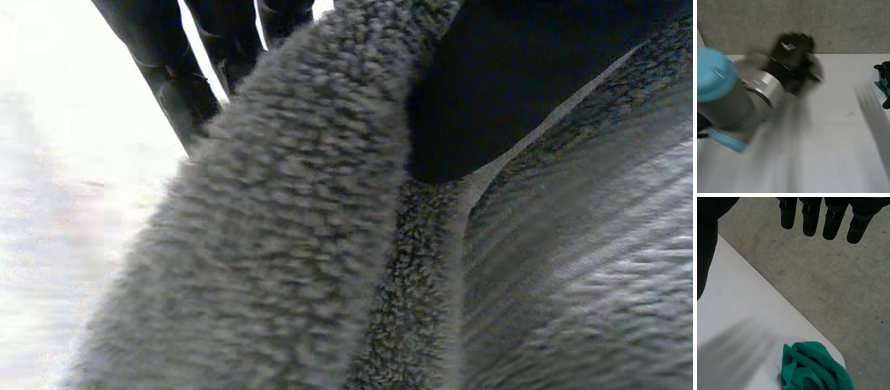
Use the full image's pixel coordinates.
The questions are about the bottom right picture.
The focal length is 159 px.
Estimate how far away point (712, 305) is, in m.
0.329
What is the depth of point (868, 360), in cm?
65.3
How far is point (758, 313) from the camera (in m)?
0.437
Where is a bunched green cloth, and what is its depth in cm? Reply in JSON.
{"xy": [814, 368], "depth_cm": 29.1}
